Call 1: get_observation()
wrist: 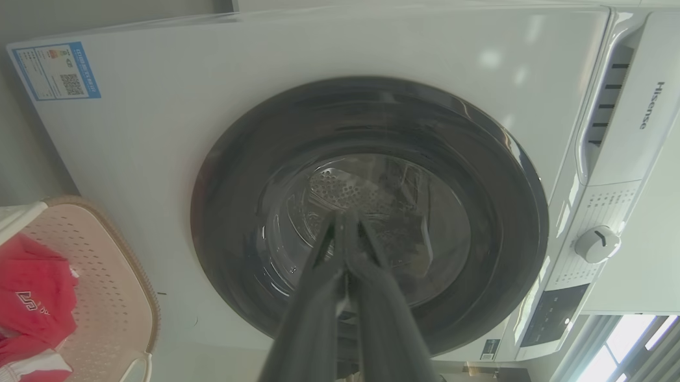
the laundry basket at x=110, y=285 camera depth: 47.3 cm
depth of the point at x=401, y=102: 33.4 cm
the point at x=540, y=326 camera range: 53.0 cm
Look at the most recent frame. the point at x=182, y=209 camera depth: 47.8 cm
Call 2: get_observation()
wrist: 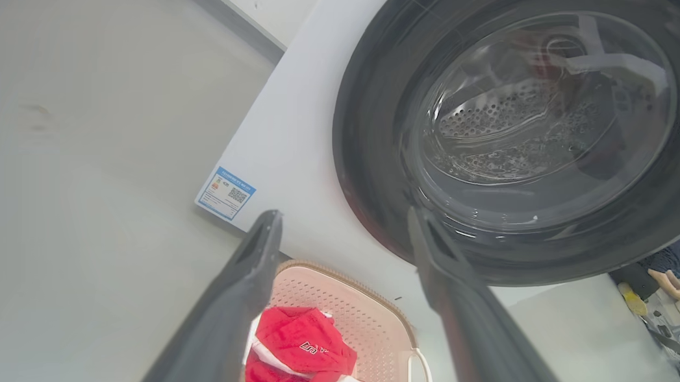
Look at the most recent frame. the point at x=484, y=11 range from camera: 29.9 cm
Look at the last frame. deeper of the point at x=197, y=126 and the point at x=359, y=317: The point at x=197, y=126
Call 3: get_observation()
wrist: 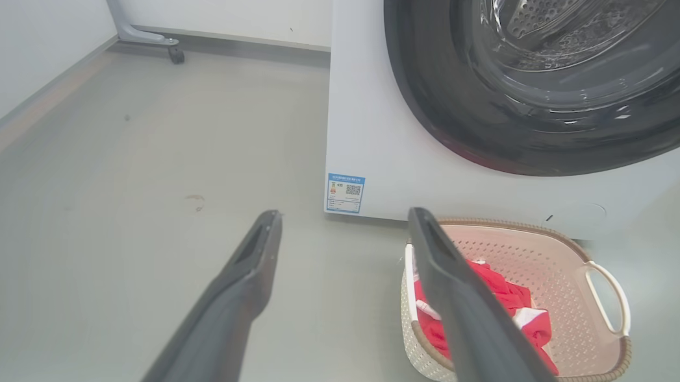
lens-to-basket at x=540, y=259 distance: 52.2 cm
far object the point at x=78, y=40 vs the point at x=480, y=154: The point at x=78, y=40
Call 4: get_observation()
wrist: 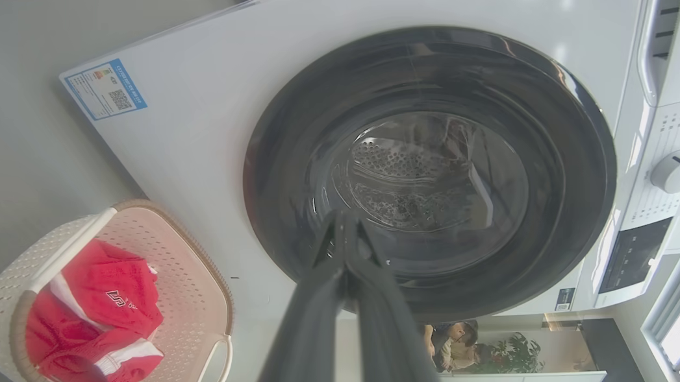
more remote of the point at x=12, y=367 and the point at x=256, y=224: The point at x=256, y=224
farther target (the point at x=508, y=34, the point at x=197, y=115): The point at x=197, y=115
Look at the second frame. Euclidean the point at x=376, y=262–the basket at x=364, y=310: 8.9 cm
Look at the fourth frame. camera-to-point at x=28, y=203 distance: 40.4 cm
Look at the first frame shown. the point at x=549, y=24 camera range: 30.3 cm
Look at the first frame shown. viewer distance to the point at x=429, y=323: 48.7 cm
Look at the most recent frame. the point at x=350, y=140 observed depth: 41.2 cm
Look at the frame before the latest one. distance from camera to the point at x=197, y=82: 100.6 cm
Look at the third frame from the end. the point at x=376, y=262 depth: 58.6 cm
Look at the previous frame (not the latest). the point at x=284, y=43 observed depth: 105.9 cm
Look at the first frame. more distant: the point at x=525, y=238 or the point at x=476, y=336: The point at x=476, y=336
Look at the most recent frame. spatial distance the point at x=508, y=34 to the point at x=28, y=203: 59.8 cm
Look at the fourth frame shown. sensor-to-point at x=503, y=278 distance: 45.9 cm
